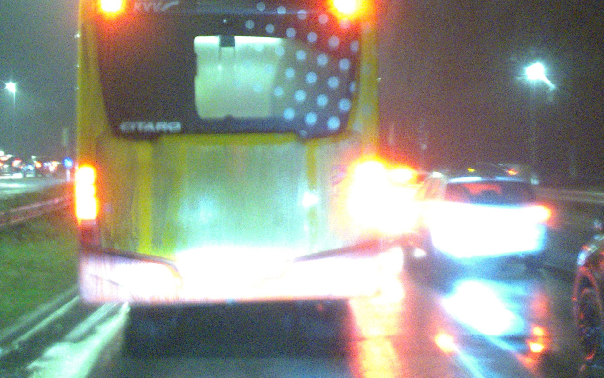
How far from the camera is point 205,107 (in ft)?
28.6

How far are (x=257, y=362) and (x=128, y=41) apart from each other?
2745 millimetres

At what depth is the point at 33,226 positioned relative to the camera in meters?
19.9

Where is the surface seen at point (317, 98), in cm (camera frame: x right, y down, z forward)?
(13, -72, 879)

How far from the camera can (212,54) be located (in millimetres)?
8733

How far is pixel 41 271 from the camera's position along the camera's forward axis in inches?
585

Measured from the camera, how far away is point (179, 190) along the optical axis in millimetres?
8743

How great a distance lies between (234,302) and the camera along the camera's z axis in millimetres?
8753

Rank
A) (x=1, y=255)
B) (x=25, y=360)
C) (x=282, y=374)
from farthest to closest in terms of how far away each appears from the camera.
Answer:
(x=1, y=255)
(x=25, y=360)
(x=282, y=374)

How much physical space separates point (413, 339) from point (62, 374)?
3254 millimetres

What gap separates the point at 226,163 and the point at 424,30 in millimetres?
44002

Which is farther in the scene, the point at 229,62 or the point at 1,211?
the point at 1,211

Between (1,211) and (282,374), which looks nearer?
(282,374)

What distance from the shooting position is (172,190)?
345 inches

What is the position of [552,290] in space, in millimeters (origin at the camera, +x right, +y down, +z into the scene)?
(3104, 1250, 13602)

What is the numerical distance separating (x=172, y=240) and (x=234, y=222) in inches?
20.2

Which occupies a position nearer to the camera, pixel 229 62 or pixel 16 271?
pixel 229 62

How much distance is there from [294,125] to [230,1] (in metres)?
1.13

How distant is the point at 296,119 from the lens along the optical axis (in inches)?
346

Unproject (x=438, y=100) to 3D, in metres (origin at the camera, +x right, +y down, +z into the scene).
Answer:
(6.43, -4.15, 51.70)

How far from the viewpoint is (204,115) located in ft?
28.7

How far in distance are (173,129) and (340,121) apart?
52.7 inches

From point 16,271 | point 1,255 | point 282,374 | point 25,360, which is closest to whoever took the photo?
point 282,374
